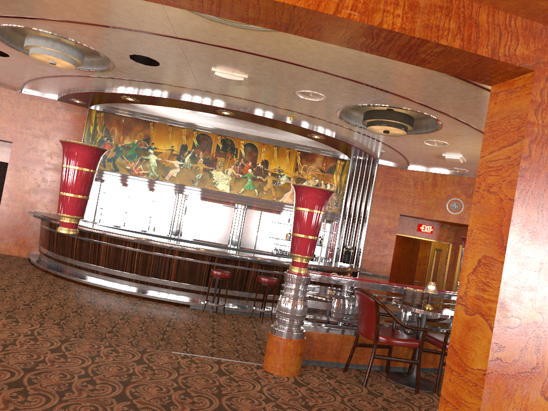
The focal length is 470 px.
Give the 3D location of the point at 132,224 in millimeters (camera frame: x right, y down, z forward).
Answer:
(-3330, 293, 11207)

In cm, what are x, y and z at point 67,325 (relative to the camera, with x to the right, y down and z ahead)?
(-252, 138, 578)

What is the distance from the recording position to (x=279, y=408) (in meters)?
3.27

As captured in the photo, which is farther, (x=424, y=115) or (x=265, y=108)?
(x=265, y=108)

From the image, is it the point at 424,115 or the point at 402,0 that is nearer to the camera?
the point at 402,0

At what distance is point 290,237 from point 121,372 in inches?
323

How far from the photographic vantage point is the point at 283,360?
400 centimetres

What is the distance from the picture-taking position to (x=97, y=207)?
1111 cm

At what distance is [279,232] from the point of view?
38.1 feet

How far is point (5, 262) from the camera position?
9.37m

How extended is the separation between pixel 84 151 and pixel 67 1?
2.23 m

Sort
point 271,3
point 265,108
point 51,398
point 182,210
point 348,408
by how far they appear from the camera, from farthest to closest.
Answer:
1. point 182,210
2. point 265,108
3. point 348,408
4. point 51,398
5. point 271,3

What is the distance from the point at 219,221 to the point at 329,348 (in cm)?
724

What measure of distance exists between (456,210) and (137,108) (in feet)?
25.5

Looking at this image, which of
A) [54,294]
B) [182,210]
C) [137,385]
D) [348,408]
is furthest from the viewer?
[182,210]

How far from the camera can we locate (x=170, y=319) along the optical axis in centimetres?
707

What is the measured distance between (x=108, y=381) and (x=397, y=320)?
7.72ft

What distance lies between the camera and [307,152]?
11.5 meters

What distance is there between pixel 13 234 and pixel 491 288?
1072 cm

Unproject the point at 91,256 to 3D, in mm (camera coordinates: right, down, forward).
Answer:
(-3298, 796, 8588)

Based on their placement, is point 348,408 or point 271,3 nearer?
point 271,3

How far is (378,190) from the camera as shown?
11.4 meters

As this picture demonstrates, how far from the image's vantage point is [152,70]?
279 inches
